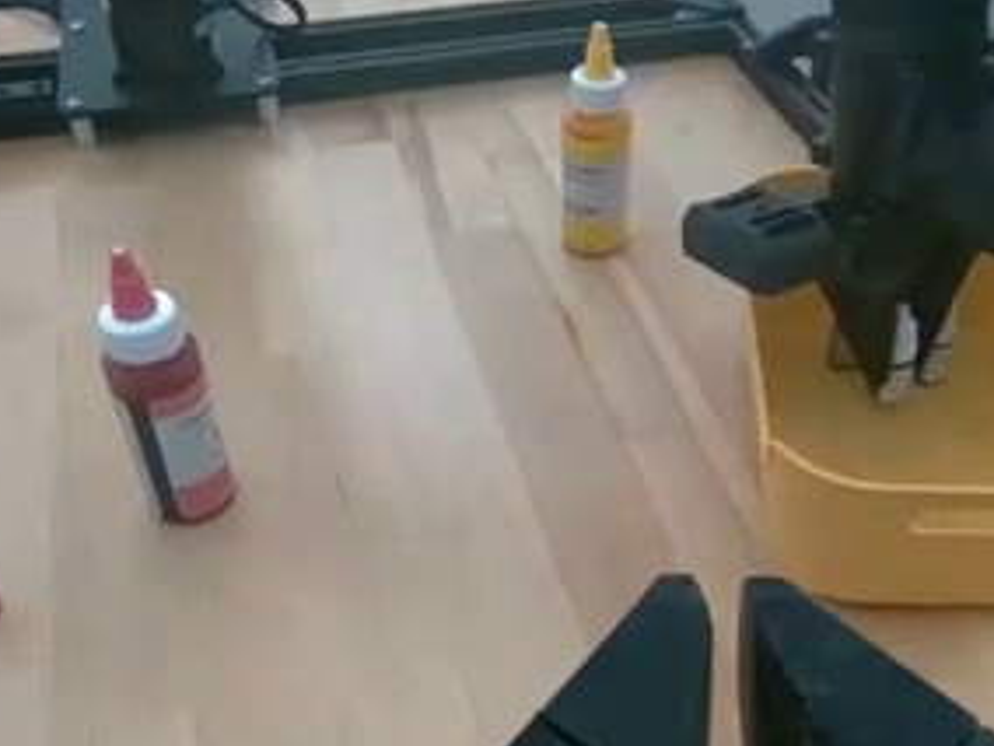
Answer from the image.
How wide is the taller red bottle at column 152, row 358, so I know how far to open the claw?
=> Approximately 3.4 cm.
